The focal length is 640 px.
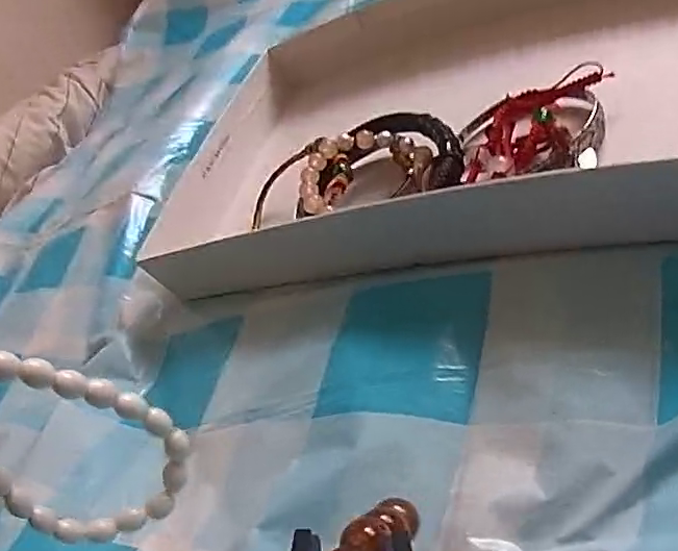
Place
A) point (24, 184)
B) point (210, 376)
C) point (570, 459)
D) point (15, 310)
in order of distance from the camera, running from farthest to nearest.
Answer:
point (24, 184), point (15, 310), point (210, 376), point (570, 459)

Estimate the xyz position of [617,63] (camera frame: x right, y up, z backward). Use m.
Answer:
(0.120, 0.098, -0.255)

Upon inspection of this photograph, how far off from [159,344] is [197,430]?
0.08 m

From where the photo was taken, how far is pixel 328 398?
0.709ft

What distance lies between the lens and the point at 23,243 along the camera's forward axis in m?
0.56

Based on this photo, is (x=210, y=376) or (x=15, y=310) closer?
(x=210, y=376)

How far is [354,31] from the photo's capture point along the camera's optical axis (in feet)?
1.22

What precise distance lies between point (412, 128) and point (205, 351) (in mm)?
134

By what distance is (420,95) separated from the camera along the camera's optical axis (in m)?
0.33

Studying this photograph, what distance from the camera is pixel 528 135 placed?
0.24 metres

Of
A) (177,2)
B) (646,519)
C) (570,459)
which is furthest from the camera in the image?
(177,2)

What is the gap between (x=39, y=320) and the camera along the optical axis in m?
0.41

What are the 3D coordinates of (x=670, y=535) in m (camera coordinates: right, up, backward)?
(0.077, -0.057, -0.125)

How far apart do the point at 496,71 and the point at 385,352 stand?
0.17 metres

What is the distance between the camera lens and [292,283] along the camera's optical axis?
0.28 metres

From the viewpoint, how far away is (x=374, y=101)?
1.143ft

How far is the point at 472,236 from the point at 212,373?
123mm

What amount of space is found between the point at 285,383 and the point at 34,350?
0.799 ft

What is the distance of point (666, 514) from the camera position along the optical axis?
0.430 ft

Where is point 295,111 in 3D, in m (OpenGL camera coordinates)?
(-0.027, 0.104, -0.398)

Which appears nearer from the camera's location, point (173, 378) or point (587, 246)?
point (587, 246)

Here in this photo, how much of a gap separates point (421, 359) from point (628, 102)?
137 millimetres

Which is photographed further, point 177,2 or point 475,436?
point 177,2
